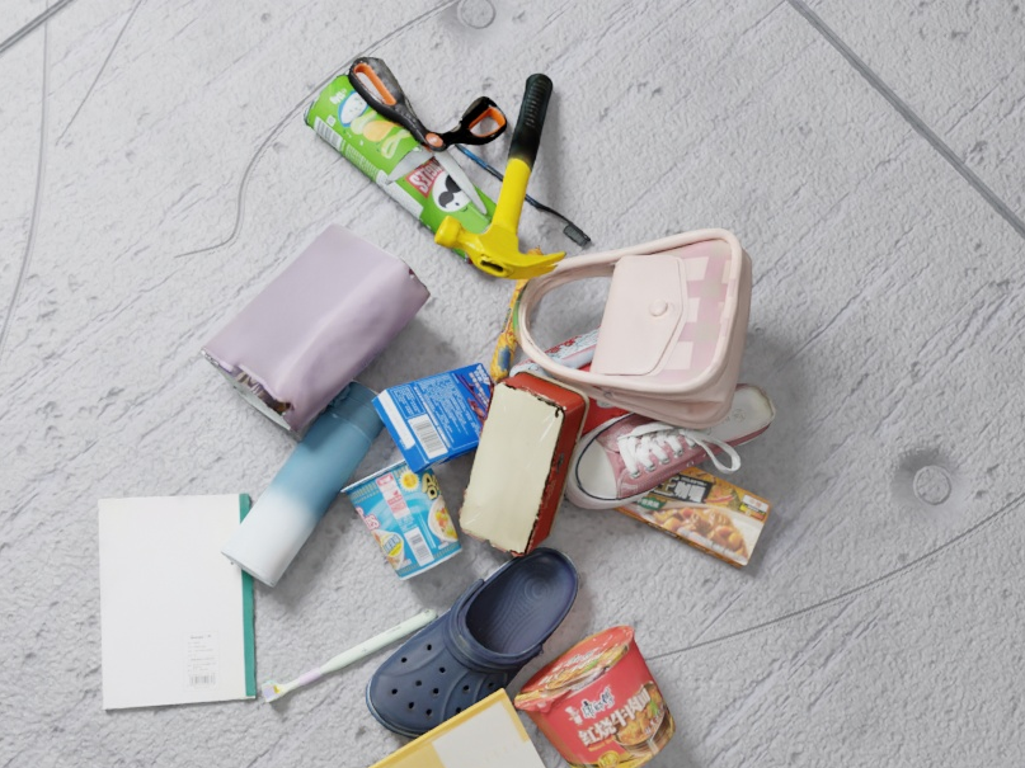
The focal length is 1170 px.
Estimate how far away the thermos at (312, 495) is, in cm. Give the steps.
Edge pixels: (372, 390), (245, 572)
Actual size across the view ≈ 22.3 cm
Size in the image = √((372 − 245)² + (572 − 390)²) = 222 px
Depth = focal length × actual size / size in the image = 1170 × 22.3 / 222 = 117.5 cm
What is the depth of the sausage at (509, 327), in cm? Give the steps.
Edge pixels: (537, 247), (495, 382)
Actual size across the view ≈ 15.3 cm
Size in the image = √((537 − 495)² + (382 − 247)²) = 141 px
Depth = focal length × actual size / size in the image = 1170 × 15.3 / 141 = 127.0 cm
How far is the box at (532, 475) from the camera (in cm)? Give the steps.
Edge pixels: (548, 379), (498, 549)
Actual size across the view ≈ 17.6 cm
Size in the image = √((548 − 498)² + (549 − 379)²) = 177 px
Depth = focal length × actual size / size in the image = 1170 × 17.6 / 177 = 116.3 cm
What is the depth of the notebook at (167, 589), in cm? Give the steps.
Edge pixels: (176, 496), (176, 705)
Actual size across the view ≈ 21.0 cm
Size in the image = 705 − 496 = 209 px
Depth = focal length × actual size / size in the image = 1170 × 21.0 / 209 = 117.6 cm
